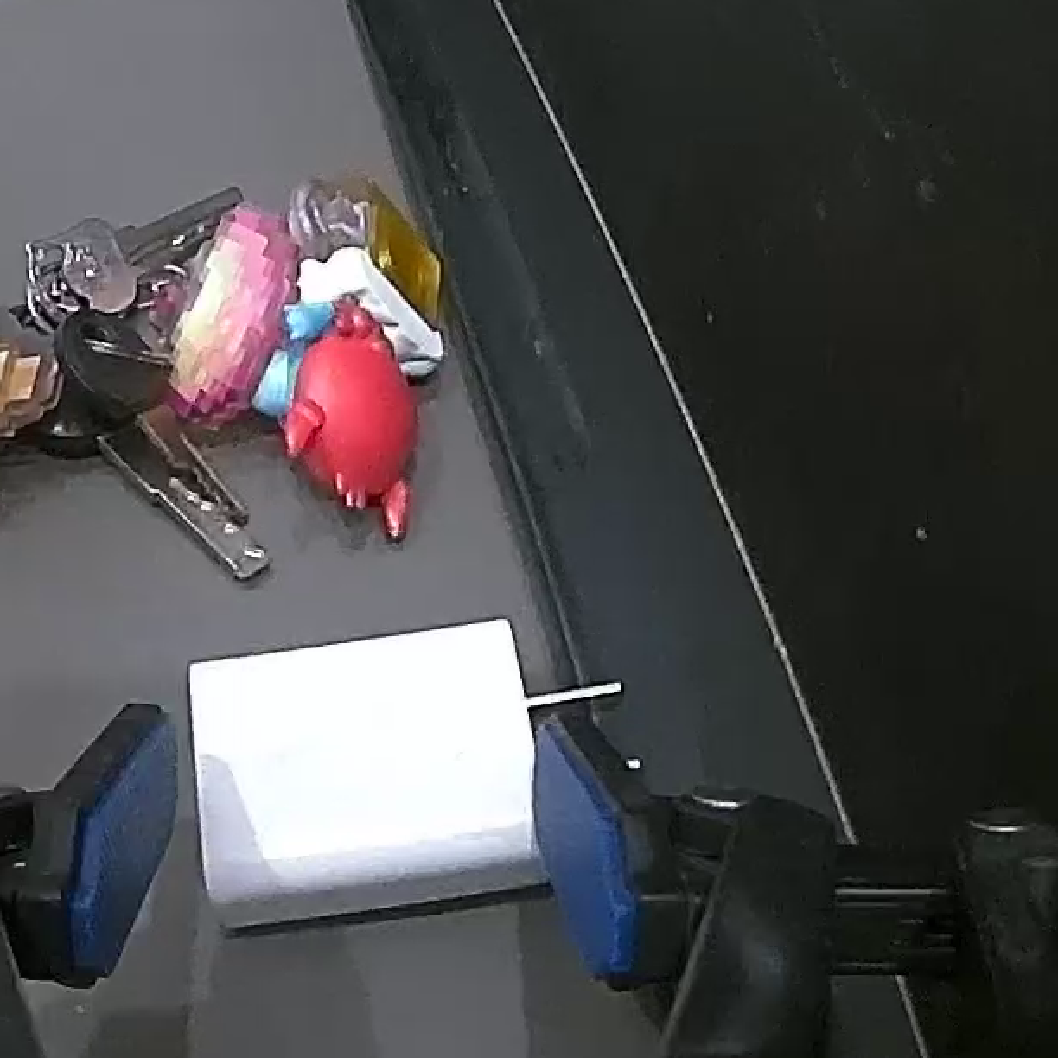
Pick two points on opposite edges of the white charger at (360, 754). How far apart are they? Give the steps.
True span ≈ 4.0 cm
Edges: (345, 642), (383, 911)
Apparent span = √((383 − 345)² + (911 − 642)²) = 272 px
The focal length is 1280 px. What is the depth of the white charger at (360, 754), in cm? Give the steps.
Distance from the camera = focal length × true span ÷ apparent span = 1280 × 4.0 ÷ 272 = 18.8 cm
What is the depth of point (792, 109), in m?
0.182
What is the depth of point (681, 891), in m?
0.095
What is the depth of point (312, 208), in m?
0.234
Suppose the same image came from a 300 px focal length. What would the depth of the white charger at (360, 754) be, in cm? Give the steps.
Distance from the camera = focal length × true span ÷ apparent span = 300 × 4.0 ÷ 272 = 4.4 cm
